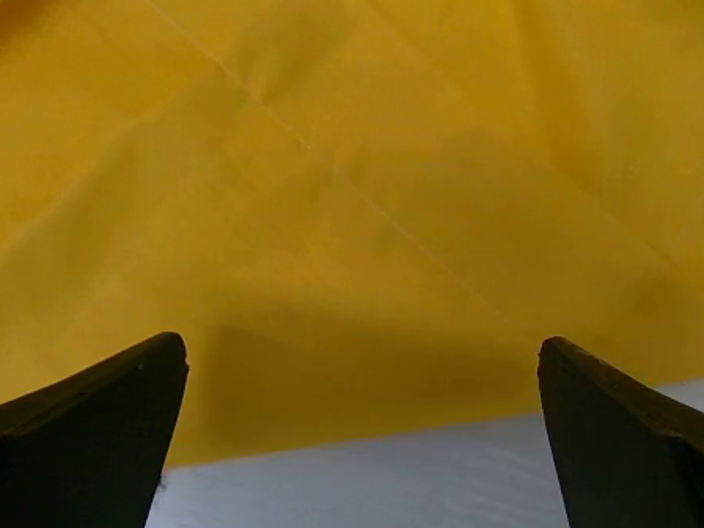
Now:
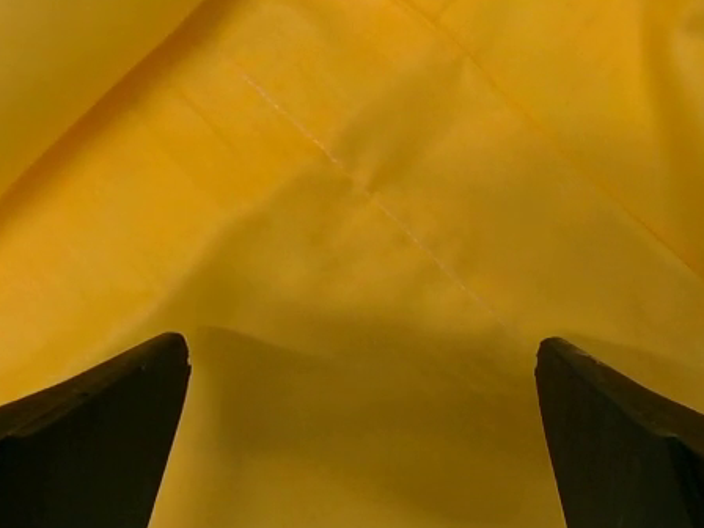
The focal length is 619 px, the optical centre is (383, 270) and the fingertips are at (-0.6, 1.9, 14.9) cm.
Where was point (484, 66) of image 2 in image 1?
out of view
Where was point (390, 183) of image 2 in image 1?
[284, 96]
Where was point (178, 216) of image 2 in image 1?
[81, 126]
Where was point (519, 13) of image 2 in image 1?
out of view
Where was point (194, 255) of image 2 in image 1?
[97, 161]
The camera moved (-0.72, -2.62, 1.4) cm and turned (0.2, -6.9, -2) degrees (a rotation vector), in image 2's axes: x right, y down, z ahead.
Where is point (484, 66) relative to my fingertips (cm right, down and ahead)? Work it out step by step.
In image 1: out of view, so can't triangulate
Depth by eye ≈ 15.6 cm
Right of the camera = (x − centre x) × depth / focal length = (484 − 383) × 15.6 / 619 = 2.5 cm
Down from the camera = (y − centre y) × depth / focal length = (66 − 270) × 15.6 / 619 = -5.1 cm
Offset = (right, down, depth) − fingertips = (2.5, -5.1, 15.6) − (-0.6, 1.9, 14.9) = (3.1, -7.0, 0.7) cm
Between the fingers? no
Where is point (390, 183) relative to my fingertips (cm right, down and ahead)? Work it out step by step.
In image 1: (284, 96)
Lens distortion: small
Without the rotation = (284, 96) rotated by (-0.2, 6.9, 2) degrees = (365, 98)
Parallax in y = 98 − 183 = -85 px
Pixels from centre = 98 − 270 = -172 px
Depth = (focal length × move down − pixels from centre × move ahead) / parallax = (619 × (-2.62) − (-172) × 1.4) / (-85) = (-1621.78 − (-240.8)) / (-85) = -1380.98 / (-85) = 16.2 cm
Right of the camera = (x − centre x) × depth / focal length = (390 − 383) × 16.2 / 619 = 0.2 cm
Down from the camera = (y − centre y) × depth / focal length = (183 − 270) × 16.2 / 619 = -2.3 cm
Offset = (right, down, depth) − fingertips = (0.2, -2.3, 16.2) − (-0.6, 1.9, 14.9) = (0.8, -4.2, 1.3) cm
Between the fingers? no
